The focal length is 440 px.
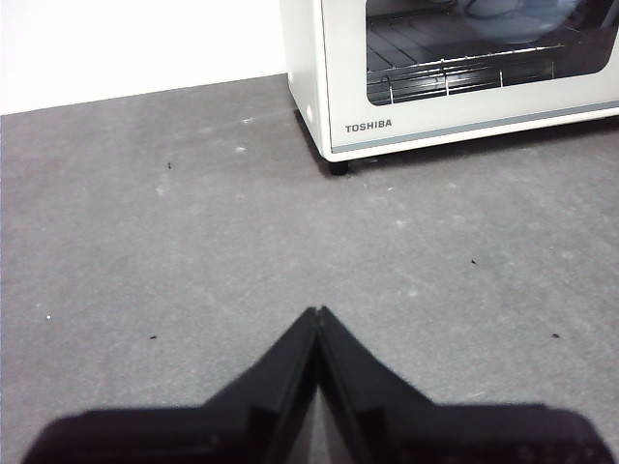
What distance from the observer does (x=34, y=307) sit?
0.984 ft

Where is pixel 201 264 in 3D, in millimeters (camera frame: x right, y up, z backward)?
(-85, -24, -325)

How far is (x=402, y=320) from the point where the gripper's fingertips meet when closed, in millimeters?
154

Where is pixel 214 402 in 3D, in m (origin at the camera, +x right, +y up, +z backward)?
(-0.019, -0.032, -0.082)

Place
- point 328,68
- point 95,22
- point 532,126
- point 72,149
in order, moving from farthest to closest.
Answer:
1. point 95,22
2. point 72,149
3. point 532,126
4. point 328,68

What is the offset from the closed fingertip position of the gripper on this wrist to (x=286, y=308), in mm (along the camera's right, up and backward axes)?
(-20, -20, -159)

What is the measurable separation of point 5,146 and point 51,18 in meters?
0.182

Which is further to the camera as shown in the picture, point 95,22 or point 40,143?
point 95,22

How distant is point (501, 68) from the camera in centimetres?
37.3

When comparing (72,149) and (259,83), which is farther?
(259,83)

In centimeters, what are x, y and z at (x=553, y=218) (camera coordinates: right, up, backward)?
(18.1, 1.0, -33.8)

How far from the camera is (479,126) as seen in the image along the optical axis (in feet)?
1.309

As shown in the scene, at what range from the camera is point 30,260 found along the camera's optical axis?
0.344 metres

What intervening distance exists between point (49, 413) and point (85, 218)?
19.8cm

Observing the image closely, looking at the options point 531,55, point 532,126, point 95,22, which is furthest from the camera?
point 95,22

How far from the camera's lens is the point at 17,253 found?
0.352 metres

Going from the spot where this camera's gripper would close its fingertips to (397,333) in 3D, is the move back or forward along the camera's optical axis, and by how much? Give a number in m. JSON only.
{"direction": "forward", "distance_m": 0.136}

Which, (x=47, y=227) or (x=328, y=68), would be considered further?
(x=47, y=227)

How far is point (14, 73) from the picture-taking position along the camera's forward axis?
59.8cm

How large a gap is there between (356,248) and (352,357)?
231 millimetres

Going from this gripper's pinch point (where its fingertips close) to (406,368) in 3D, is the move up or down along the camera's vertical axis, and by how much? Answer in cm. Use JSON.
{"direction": "down", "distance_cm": 4.5}

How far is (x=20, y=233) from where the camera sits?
1.231ft

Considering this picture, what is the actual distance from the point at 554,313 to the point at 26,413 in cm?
30.2

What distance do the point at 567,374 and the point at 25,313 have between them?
333mm

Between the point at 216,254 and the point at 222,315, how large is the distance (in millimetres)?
65

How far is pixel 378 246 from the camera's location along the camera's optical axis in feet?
1.073

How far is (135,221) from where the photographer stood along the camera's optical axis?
37.7 centimetres
